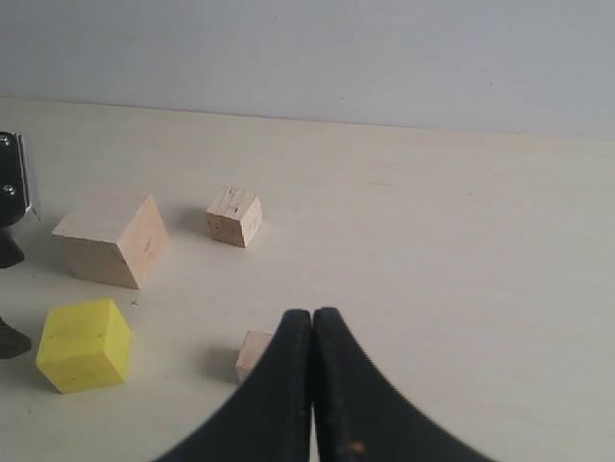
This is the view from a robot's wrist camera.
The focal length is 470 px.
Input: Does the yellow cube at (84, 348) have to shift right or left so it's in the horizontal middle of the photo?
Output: Right
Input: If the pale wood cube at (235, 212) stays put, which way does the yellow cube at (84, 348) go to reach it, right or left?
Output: Right
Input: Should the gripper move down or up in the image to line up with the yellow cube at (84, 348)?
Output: Down
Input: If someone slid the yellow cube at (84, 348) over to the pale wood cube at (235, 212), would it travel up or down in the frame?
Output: Up
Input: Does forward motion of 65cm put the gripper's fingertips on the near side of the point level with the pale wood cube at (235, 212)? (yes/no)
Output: No
